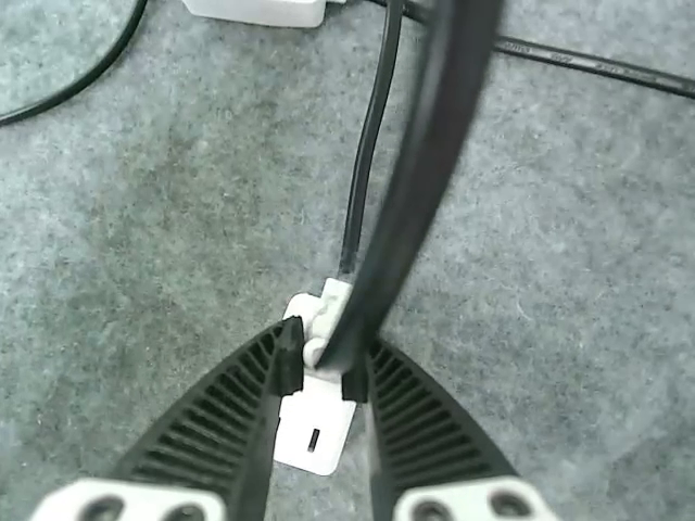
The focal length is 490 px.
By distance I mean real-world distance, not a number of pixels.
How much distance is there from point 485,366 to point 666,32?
0.12 meters

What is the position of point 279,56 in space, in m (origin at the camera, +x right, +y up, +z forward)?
(-0.021, 0.068, 0.168)

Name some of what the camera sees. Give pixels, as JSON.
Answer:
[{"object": "white plug", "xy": [329, 304]}]

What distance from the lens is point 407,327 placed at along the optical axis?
0.16 m

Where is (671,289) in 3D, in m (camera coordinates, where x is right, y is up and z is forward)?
(0.102, -0.011, 0.154)

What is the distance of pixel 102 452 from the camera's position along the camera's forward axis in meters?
0.17

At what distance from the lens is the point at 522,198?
0.523ft

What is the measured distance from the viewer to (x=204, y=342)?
0.17 m

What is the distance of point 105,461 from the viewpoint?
0.554ft

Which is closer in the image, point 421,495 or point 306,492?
point 421,495

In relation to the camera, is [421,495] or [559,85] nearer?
[421,495]

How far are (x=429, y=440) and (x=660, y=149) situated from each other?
12.6cm

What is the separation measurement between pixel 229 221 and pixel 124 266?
0.131ft

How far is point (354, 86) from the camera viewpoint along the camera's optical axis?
16.6 centimetres

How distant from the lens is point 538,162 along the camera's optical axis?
0.523 feet

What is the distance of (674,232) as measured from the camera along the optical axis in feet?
0.51

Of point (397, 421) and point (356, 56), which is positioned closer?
point (397, 421)

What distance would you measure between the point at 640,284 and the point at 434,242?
0.06 metres
